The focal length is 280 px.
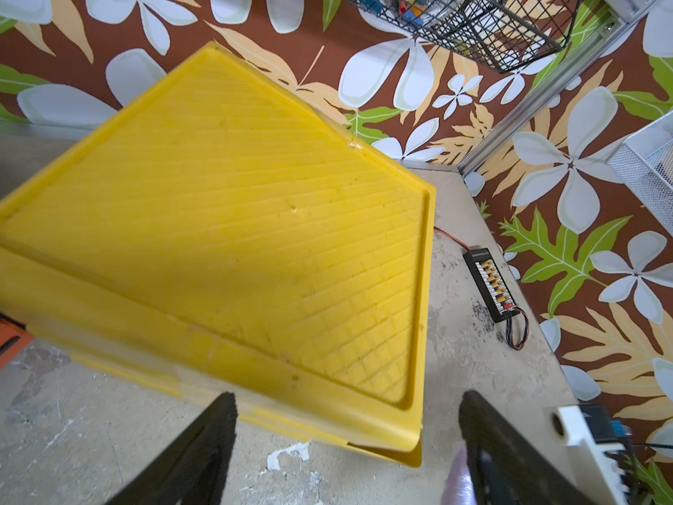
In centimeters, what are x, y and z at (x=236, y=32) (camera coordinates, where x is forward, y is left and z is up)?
(34.5, 11.9, 24.8)

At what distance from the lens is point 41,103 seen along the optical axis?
0.357 metres

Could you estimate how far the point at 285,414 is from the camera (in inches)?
5.63

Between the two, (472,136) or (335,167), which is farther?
(472,136)

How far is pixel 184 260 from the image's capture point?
13.5cm

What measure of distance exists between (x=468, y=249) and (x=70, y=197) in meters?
0.603

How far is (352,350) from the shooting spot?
0.150 metres

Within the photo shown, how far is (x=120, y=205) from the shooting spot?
133 mm

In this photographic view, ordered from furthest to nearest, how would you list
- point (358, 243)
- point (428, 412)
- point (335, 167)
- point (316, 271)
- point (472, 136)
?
point (472, 136) → point (428, 412) → point (335, 167) → point (358, 243) → point (316, 271)

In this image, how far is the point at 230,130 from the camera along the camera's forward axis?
0.583ft

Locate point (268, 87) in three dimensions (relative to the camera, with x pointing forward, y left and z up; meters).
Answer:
(0.205, 0.048, 0.111)

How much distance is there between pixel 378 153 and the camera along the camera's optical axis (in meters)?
0.226

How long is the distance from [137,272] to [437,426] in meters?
0.411

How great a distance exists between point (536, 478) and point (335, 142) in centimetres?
20.4

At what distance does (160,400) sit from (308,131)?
0.276m

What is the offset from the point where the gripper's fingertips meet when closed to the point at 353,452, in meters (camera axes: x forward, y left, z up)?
(0.237, -0.014, -0.169)

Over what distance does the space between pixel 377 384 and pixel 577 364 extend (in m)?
0.693

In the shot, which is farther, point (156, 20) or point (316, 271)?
point (156, 20)

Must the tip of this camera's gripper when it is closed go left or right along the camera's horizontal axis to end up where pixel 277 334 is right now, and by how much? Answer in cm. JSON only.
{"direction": "left", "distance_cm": 3.4}

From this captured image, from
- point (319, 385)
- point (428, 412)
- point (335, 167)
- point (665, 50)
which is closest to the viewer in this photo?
point (319, 385)

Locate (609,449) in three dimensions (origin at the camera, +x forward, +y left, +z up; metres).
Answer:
(0.244, -0.247, -0.167)

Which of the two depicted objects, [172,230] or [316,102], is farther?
[316,102]

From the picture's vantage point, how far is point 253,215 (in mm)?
160

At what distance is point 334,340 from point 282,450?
22.9cm

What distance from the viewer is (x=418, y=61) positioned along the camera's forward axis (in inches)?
17.65

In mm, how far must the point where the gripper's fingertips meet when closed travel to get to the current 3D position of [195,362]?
68

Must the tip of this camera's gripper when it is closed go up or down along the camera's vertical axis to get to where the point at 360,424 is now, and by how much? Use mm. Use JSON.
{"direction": "down", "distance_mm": 27}
